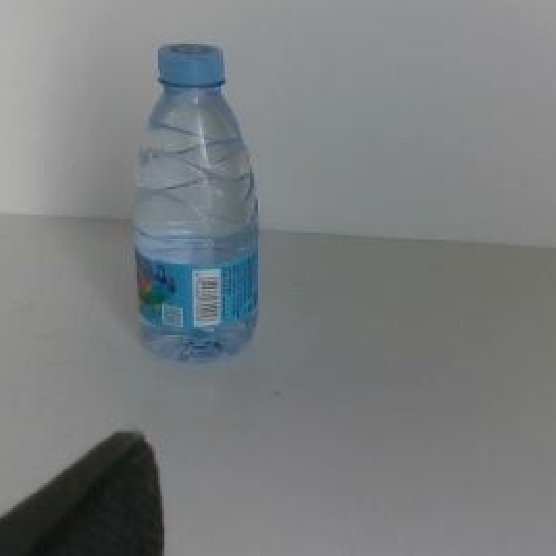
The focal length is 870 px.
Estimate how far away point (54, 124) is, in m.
0.636
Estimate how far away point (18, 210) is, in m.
0.665
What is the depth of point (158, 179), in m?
0.458
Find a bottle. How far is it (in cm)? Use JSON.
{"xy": [197, 208], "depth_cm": 46.1}
